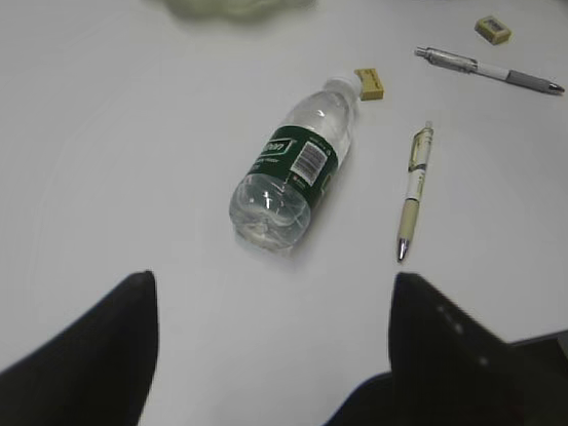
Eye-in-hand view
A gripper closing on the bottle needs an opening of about 0.056 m.
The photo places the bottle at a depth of 0.356 m.
